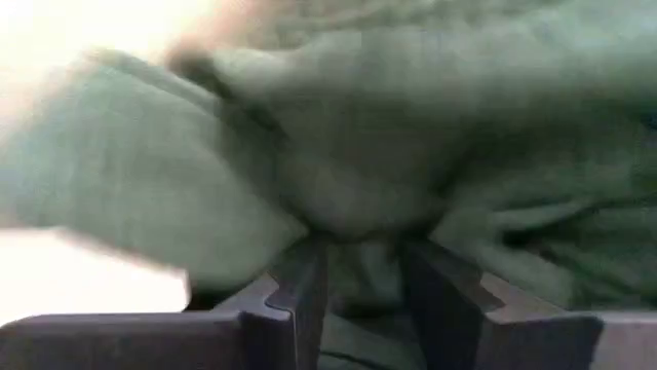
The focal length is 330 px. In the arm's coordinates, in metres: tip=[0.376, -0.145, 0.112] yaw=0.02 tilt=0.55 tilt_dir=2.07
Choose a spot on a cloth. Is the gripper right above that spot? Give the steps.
Cloth: pixel (359, 220)
Where the gripper would land: (363, 242)
Error right in the picture ≈ 0.001 m
Error up in the picture ≈ 0.007 m
Picture right, in the arm's axes = (cos(yaw), sin(yaw)) = (cos(0.02), sin(0.02)) = (1.000, 0.020)
Picture up, in the arm's axes = (-sin(yaw), cos(yaw)) = (-0.020, 1.000)
Move = error right × picture right + error up × picture up = 0.001 × (1.000, 0.020) + 0.007 × (-0.020, 1.000) = (0.001, 0.007) m
New position = tip + move = (0.376, -0.145) + (0.001, 0.007) = (0.377, -0.138) m
Length of the move = √(0.001² + 0.007²) = 0.007 m
Lined up (within 0.02 m)? 0.007 < 0.02, so yes
